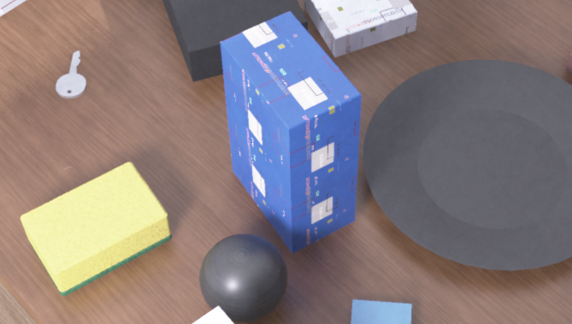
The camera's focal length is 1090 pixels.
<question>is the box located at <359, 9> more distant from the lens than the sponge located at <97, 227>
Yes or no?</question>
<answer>Yes.</answer>
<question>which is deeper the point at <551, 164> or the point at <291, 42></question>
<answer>point at <551, 164></answer>
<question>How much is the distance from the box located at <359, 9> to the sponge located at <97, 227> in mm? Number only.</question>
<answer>324</answer>
